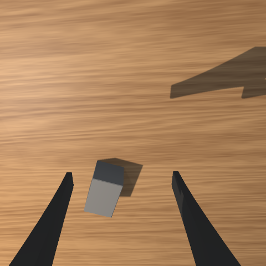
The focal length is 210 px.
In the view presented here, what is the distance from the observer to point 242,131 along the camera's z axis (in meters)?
0.301

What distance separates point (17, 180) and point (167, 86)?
28.4 cm

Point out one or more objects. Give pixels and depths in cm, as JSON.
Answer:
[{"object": "block", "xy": [104, 189], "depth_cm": 28.4}]

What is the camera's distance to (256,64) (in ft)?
0.859

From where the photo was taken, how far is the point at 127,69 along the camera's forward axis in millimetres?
259

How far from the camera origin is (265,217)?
1.230 ft

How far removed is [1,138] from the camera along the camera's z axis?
0.978ft

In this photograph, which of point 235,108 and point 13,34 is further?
point 235,108

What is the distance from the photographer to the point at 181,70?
0.861 ft

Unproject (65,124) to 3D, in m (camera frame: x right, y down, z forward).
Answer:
(-0.098, -0.012, 0.291)

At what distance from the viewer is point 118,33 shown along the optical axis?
242 millimetres

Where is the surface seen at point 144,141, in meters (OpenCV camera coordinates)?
(0.016, 0.012, 0.305)

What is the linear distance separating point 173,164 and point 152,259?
23.3cm

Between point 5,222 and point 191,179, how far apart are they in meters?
0.351

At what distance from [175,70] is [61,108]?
15.9 cm

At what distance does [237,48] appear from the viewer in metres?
0.254
